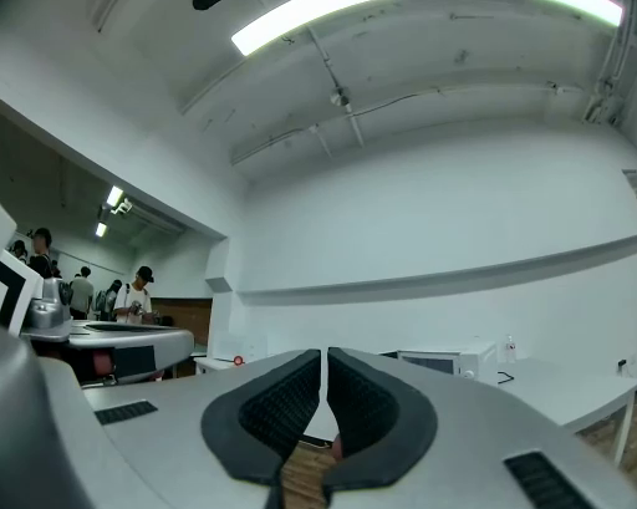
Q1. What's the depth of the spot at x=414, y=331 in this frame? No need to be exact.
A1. 4 feet

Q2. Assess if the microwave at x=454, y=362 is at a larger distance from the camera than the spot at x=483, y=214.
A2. No

